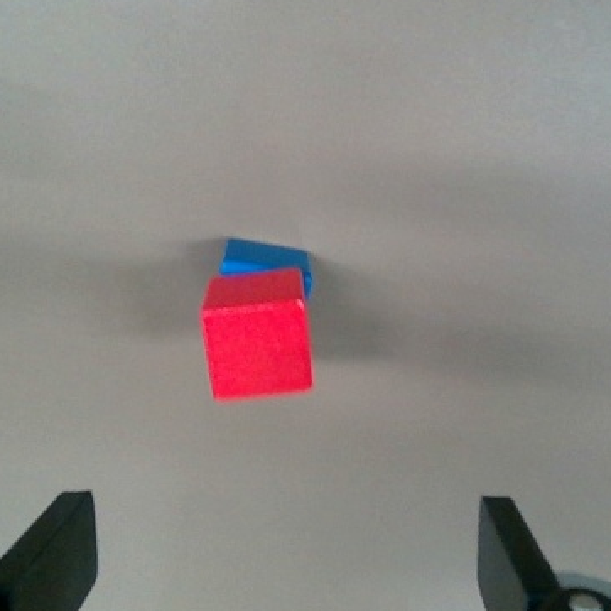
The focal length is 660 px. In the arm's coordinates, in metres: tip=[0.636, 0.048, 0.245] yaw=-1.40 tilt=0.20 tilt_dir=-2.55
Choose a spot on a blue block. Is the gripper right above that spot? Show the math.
Blue block: pixel (245, 255)
Going straight down, the gripper lands at: (284, 289)
Error right in the picture ≈ -0.021 m
Error up in the picture ≈ 0.004 m
Picture right, in the arm's axes = (cos(yaw), sin(yaw)) = (cos(-1.40), sin(-1.40)) = (0.170, -0.985)
Picture up, in the arm's axes = (-sin(yaw), cos(yaw)) = (0.985, 0.170)
Move = error right × picture right + error up × picture up = -0.021 × (0.170, -0.985) + 0.004 × (0.985, 0.170) = (0.000, 0.021) m
Target = tip + move = (0.636, 0.048) + (0.000, 0.021) = (0.636, 0.069) m
Distance to move = √(0.000² + 0.021²) = 0.021 m
Lined up (within 0.02 m)? 0.021 ≥ 0.02, so no
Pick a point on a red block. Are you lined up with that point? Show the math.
Red block: pixel (254, 314)
Going straight down, the gripper lands at: (284, 289)
Error right in the picture ≈ -0.015 m
Error up in the picture ≈ -0.008 m
Picture right, in the arm's axes = (cos(yaw), sin(yaw)) = (cos(-1.40), sin(-1.40)) = (0.170, -0.985)
Picture up, in the arm's axes = (-sin(yaw), cos(yaw)) = (0.985, 0.170)
Move = error right × picture right + error up × picture up = -0.015 × (0.170, -0.985) + (-0.008) × (0.985, 0.170) = (-0.010, 0.013) m
Target = tip + move = (0.636, 0.048) + (-0.010, 0.013) = (0.626, 0.061) m
Distance to move = √((-0.010)² + 0.013²) = 0.016 m
Lined up (within 0.02 m)? 0.016 < 0.02, so yes
